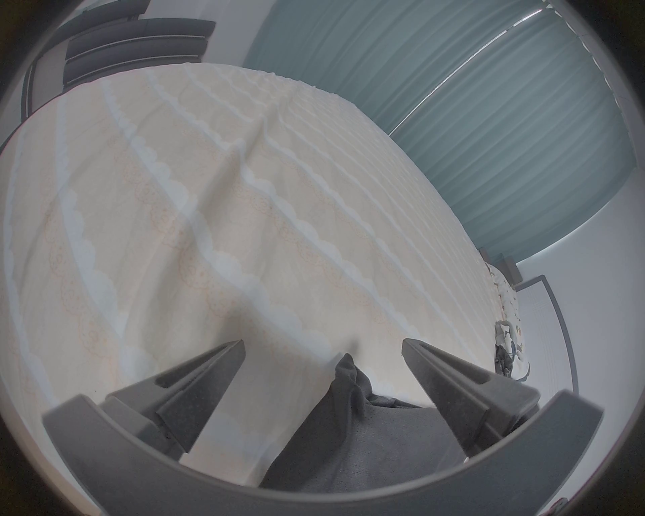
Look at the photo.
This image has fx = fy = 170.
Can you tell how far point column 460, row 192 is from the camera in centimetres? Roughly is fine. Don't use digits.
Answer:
One hundred thirteen centimetres
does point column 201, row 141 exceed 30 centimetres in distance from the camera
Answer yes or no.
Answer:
No
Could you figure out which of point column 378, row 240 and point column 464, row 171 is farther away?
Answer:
Point column 464, row 171
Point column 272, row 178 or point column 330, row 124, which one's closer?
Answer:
Point column 272, row 178
